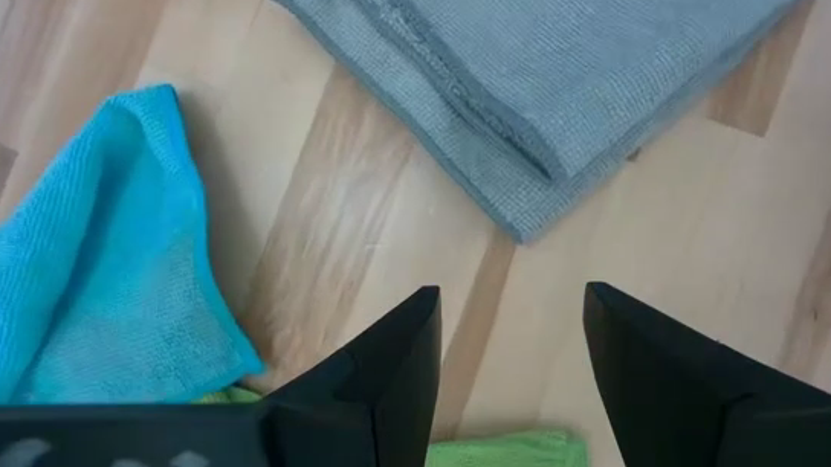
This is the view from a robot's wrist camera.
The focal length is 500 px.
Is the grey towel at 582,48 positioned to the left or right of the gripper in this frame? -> Right.
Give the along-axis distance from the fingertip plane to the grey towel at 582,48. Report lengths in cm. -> 10.4 centimetres.
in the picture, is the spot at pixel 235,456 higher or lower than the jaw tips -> Lower.
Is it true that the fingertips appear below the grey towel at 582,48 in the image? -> Yes.
